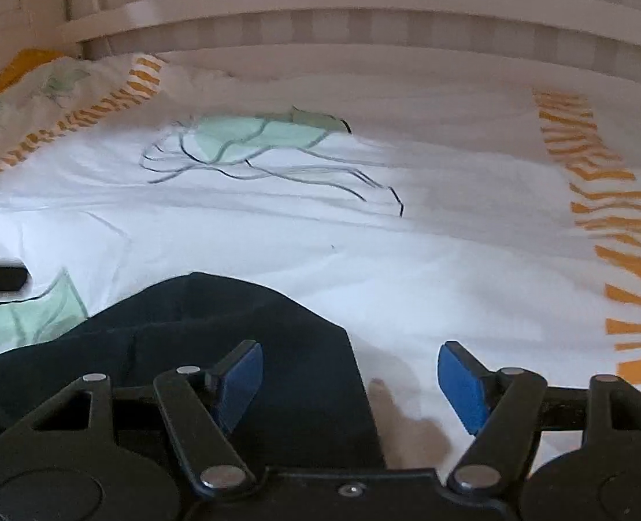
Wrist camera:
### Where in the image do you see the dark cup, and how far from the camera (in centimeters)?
not in frame

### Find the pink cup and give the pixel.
not visible

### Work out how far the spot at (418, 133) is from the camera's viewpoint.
around 51.2cm

